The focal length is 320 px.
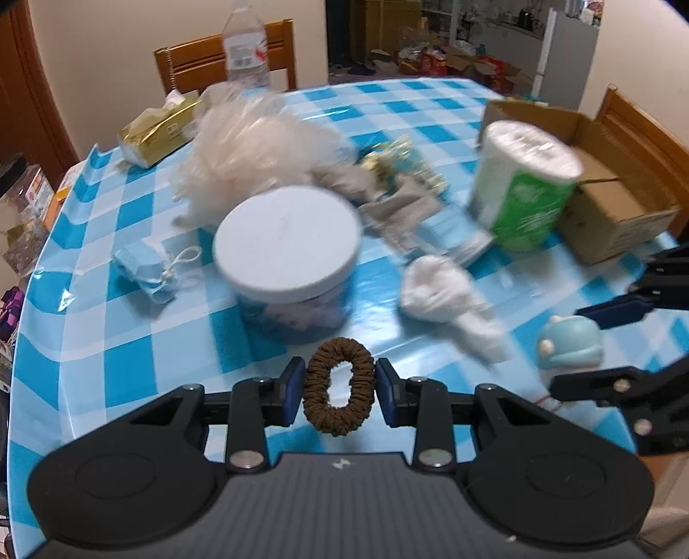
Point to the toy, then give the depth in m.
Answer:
(571, 344), 0.140 m

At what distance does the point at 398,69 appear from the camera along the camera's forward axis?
3.05 metres

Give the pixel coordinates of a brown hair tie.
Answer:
(338, 387)

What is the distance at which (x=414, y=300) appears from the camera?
23.5 centimetres

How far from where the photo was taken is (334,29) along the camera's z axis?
9.772ft

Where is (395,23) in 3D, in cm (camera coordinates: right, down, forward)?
(64.0, -309.5, 274.5)

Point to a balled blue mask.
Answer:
(147, 267)

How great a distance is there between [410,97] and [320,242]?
0.50 metres

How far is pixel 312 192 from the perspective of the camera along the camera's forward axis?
23.4 centimetres

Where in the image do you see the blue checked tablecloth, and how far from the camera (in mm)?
(129, 357), 228 mm

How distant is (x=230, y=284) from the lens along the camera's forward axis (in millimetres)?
192

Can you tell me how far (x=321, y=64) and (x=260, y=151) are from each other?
6.905 feet

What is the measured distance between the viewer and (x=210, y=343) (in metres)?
0.24

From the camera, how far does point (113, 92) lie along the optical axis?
1.31 metres

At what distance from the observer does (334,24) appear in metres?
2.92

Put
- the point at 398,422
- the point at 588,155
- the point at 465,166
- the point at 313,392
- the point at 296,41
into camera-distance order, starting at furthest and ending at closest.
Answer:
the point at 296,41, the point at 588,155, the point at 465,166, the point at 313,392, the point at 398,422

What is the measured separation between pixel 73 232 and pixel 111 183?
0.371 feet

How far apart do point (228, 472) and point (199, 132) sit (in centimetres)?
26.3

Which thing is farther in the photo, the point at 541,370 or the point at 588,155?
the point at 588,155

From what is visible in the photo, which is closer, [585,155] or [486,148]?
[486,148]

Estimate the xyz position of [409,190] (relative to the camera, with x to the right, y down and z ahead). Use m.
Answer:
(0.067, -0.097, 0.300)
